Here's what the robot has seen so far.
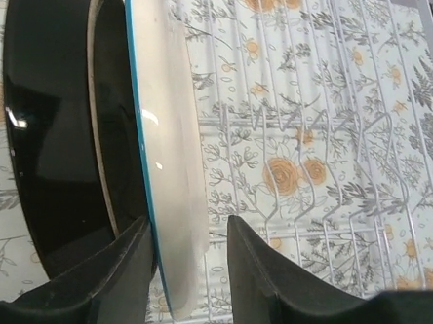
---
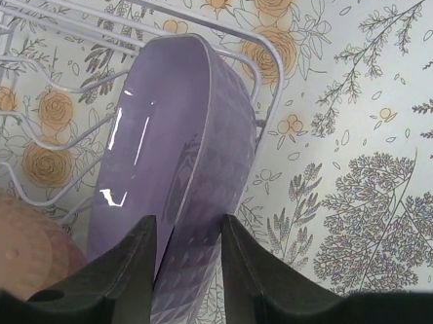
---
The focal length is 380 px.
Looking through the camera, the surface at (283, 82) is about 11in away.
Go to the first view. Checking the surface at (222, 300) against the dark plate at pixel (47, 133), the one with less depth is the dark plate at pixel (47, 133).
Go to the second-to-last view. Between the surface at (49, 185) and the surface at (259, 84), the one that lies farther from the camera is the surface at (259, 84).
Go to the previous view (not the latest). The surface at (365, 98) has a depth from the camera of 18in.
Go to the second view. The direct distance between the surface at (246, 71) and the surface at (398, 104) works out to 4in.
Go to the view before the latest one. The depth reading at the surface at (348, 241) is 16in.
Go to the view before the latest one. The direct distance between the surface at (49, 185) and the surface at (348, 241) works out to 13in.
